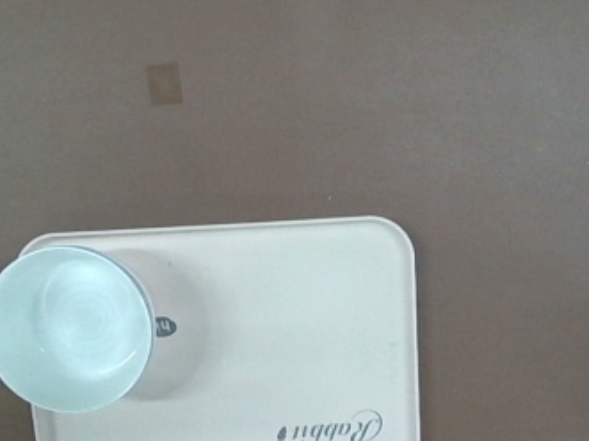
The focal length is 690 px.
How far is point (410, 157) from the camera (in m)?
0.525
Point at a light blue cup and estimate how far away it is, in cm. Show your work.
Position in the image: (66, 313)
Edges: (67, 246), (67, 411)
Span in the image = 411 - 246 = 165 px
True span: about 11.9 cm
Depth = focal length * true span / span in the image = 690 * 11.9 / 165 = 49.8 cm
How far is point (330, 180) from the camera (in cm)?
52.7
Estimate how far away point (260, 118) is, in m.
0.518
